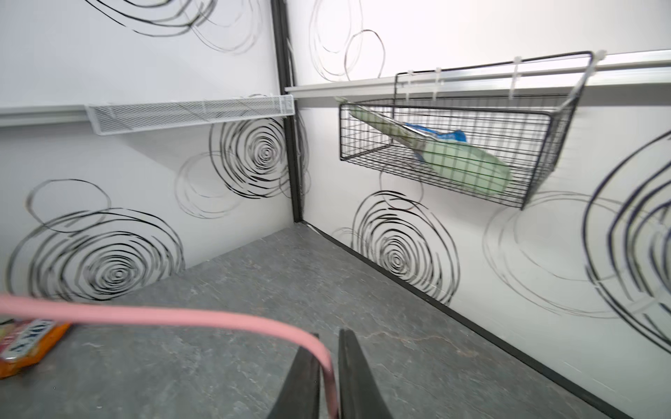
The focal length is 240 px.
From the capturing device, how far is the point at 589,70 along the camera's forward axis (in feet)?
0.868

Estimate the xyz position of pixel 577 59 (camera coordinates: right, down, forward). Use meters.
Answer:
(0.289, -0.161, 0.271)

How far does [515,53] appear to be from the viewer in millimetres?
336

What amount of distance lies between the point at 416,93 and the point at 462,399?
1.549ft

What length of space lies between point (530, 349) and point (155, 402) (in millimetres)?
638

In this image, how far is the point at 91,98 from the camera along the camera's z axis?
49.7 cm

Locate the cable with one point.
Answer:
(163, 315)

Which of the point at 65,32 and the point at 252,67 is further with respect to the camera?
the point at 252,67

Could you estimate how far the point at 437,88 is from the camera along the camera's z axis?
15.56 inches

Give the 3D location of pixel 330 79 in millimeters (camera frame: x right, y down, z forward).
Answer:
(8, -331, 640)

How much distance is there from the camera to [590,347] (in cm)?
36.1

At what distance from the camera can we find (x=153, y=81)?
55.5cm

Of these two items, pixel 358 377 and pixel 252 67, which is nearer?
pixel 358 377

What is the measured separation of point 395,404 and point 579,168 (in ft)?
1.347

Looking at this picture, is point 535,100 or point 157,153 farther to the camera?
point 157,153

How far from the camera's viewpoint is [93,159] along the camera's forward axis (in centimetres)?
52.6

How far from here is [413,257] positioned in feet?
1.914

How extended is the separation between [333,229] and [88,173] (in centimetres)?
63.8
